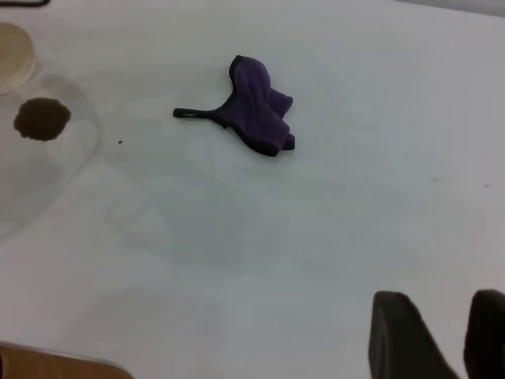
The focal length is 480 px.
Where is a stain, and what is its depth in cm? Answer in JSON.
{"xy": [43, 118], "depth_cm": 58.7}
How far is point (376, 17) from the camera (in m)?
0.711
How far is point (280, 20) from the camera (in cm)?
69.8
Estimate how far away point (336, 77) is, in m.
0.645
